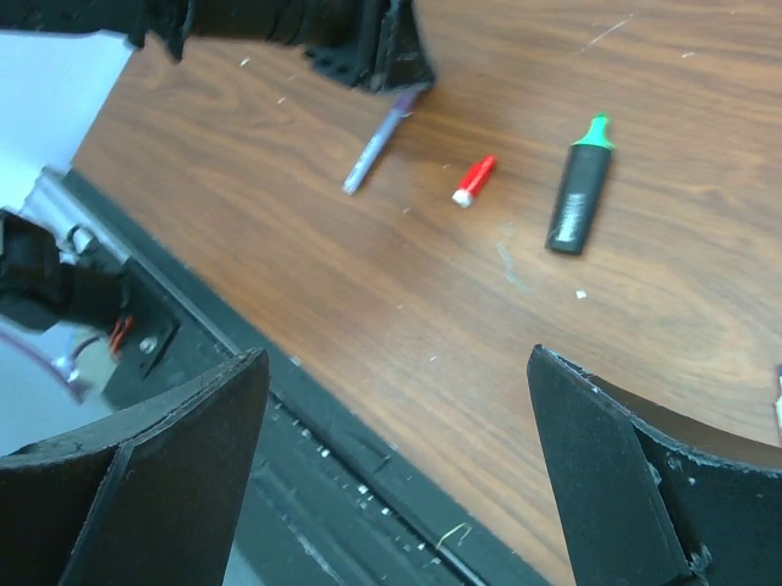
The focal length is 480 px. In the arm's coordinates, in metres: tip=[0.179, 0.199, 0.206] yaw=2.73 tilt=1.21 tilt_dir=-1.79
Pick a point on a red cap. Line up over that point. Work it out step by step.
Red cap: at (475, 180)
Going straight down, the gripper lands at: (529, 403)
Offset right in the image ≈ -0.023 m
Offset up in the image ≈ 0.161 m
Image right, in the arm's axes = (cos(yaw), sin(yaw)) = (cos(2.73), sin(2.73)) = (-0.916, 0.400)
Image up, in the arm's axes = (-sin(yaw), cos(yaw)) = (-0.400, -0.916)
Move = offset right × image right + offset up × image up = -0.023 × (-0.916, 0.400) + 0.161 × (-0.400, -0.916) = (-0.043, -0.157) m
Target = tip + move = (0.179, 0.199) + (-0.043, -0.157) = (0.136, 0.042) m
Length of the move = √((-0.043)² + (-0.157)²) = 0.163 m
Lined up before the move (within 0.02 m)? 0.163 ≥ 0.02, so no
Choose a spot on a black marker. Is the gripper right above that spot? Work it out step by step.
Black marker: at (581, 197)
Going straight down, the gripper lands at: (529, 403)
Offset right in the image ≈ 0.047 m
Offset up in the image ≈ 0.129 m
Image right, in the arm's axes = (cos(yaw), sin(yaw)) = (cos(2.73), sin(2.73)) = (-0.916, 0.400)
Image up, in the arm's axes = (-sin(yaw), cos(yaw)) = (-0.400, -0.916)
Move = offset right × image right + offset up × image up = 0.047 × (-0.916, 0.400) + 0.129 × (-0.400, -0.916) = (-0.095, -0.099) m
Target = tip + move = (0.179, 0.199) + (-0.095, -0.099) = (0.084, 0.100) m
Length of the move = √((-0.095)² + (-0.099)²) = 0.137 m
Lined up (within 0.02 m)? 0.137 ≥ 0.02, so no
